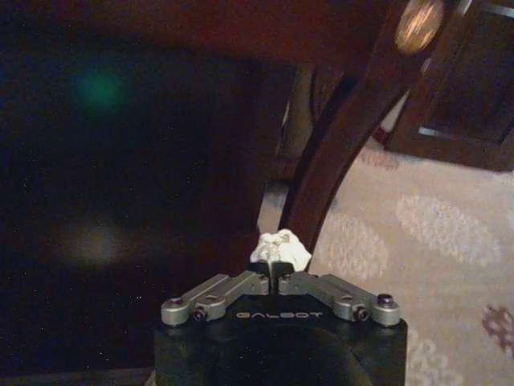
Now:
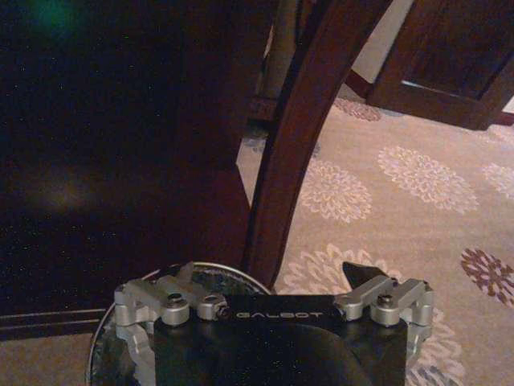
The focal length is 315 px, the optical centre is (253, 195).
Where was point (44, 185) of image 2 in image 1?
[89, 252]
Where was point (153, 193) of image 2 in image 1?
[181, 256]
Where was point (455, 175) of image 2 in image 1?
[477, 224]
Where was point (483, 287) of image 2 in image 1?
[507, 349]
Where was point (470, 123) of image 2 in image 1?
[492, 165]
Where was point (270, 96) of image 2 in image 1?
[290, 155]
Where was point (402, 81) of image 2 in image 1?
[420, 129]
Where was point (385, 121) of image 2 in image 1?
[404, 168]
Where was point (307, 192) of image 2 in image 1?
[324, 248]
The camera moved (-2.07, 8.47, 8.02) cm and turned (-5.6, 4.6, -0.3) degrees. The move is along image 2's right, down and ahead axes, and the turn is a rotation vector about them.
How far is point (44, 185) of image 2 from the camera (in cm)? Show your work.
Same point in image 1: (89, 252)
Lens distortion: small
With the camera's turn undone = (89, 252) rotated by (5.6, -4.6, 0.3) degrees = (58, 222)
Shift in y = 222 - 185 = 37 px
Pixels from centre = 222 - 195 = 27 px
Depth = (focal length * move down - pixels from centre * move ahead) / shift = (315 * 8.47 - 27 * 8.02) / 37 = (2668.05 - 216.54) / 37 = 2451.51 / 37 = 66.3 cm
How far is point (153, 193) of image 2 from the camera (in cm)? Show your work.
Same point in image 1: (181, 256)
Lens distortion: small
With the camera's turn undone = (181, 256) rotated by (5.6, -4.6, 0.3) degrees = (155, 225)
Shift in y = 225 - 193 = 32 px
Pixels from centre = 225 - 195 = 30 px
Depth = (focal length * move down - pixels from centre * move ahead) / shift = (315 * 8.47 - 30 * 8.02) / 32 = (2668.05 - 240.6) / 32 = 2427.45 / 32 = 75.9 cm
